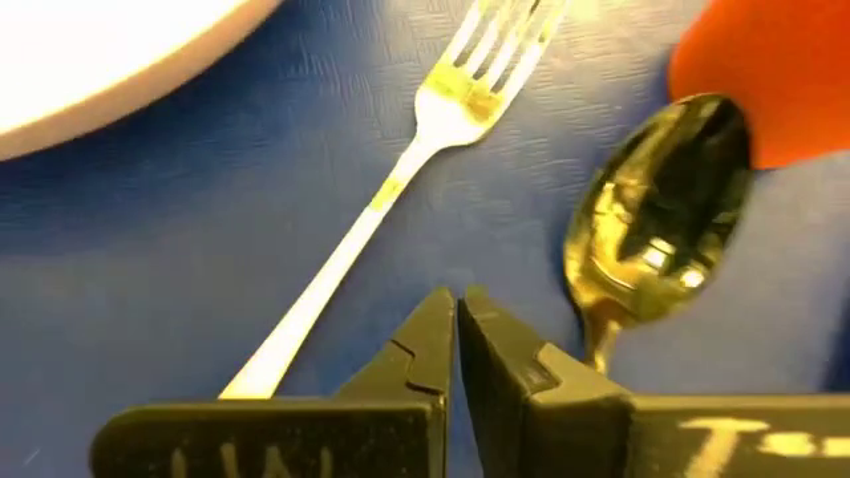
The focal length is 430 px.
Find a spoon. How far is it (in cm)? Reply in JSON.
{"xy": [656, 214], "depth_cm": 11.6}
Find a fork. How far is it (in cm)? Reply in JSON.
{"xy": [468, 92], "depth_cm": 13.4}
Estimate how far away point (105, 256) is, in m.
0.118
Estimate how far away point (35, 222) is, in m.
0.120
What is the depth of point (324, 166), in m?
0.129
